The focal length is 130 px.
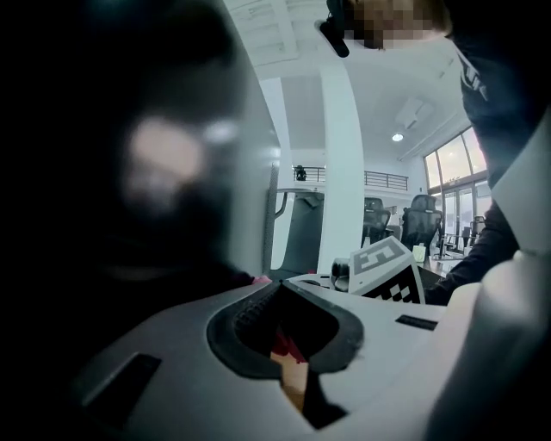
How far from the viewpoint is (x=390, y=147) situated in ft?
15.171

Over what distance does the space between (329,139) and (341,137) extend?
80 millimetres

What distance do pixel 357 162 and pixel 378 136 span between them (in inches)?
250.90

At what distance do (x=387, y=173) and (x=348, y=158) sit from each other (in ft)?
23.661

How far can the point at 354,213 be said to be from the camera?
2.188ft

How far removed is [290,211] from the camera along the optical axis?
4.056 feet

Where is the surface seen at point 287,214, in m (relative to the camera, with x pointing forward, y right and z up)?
(1.247, 0.084, 0.031)

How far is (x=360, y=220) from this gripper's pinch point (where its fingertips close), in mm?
712

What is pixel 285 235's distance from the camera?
1240mm

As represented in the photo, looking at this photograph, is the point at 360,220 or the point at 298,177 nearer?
the point at 360,220

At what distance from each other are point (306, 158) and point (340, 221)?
6.574 m

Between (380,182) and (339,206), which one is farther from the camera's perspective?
(380,182)

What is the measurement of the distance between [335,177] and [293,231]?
667mm

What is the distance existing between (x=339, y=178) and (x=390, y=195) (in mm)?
7075

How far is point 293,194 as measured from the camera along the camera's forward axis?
48.75 inches

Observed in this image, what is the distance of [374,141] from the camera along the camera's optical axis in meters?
4.687

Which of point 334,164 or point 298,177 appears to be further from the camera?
point 298,177

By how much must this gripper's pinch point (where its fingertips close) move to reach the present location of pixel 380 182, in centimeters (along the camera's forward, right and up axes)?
(540.6, 523.5, 185.3)

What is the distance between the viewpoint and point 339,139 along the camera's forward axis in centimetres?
69.2

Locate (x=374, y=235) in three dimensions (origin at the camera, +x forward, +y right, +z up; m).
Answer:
(1.506, 1.298, -0.247)

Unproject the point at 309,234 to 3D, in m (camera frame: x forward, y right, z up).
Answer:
(1.174, 0.287, -0.162)

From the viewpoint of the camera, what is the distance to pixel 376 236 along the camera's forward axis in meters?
1.495

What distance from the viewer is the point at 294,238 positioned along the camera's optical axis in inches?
47.80
